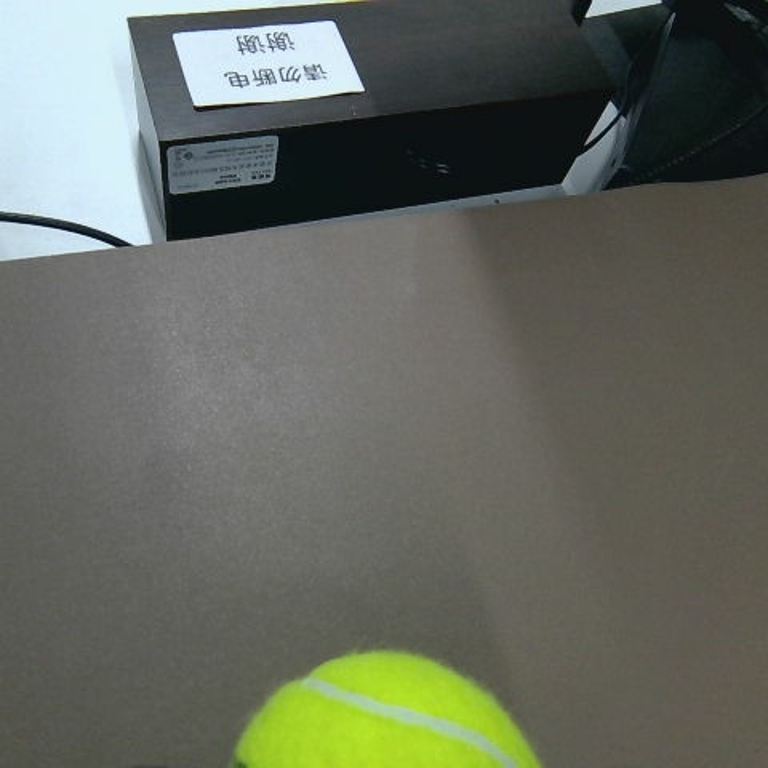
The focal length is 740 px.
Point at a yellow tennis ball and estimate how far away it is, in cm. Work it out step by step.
Position in the image: (378, 708)
Edges: (261, 709), (503, 709)
Size in the image = 503 - 261 = 242 px
Real size: about 4.8 cm
Depth = focal length * real size / size in the image = 740 * 4.8 / 242 = 14.7 cm
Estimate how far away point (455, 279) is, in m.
0.26
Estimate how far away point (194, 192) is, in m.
0.35
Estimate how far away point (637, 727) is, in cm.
19.5
